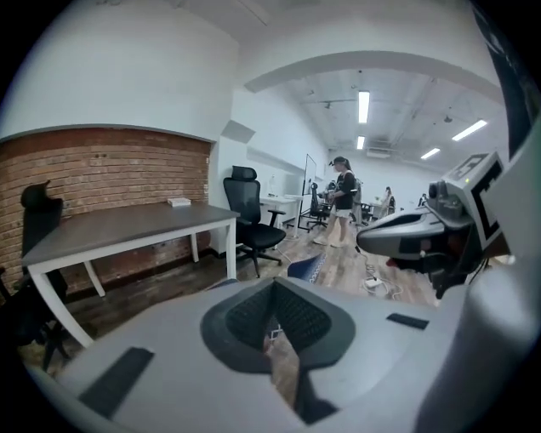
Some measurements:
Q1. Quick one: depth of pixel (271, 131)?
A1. 194.0 centimetres

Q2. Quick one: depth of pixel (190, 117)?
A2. 91.5 centimetres

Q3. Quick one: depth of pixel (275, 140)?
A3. 206.5 centimetres

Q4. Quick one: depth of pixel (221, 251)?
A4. 152.6 centimetres

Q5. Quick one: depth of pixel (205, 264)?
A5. 138.5 centimetres

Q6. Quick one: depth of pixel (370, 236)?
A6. 12.7 centimetres

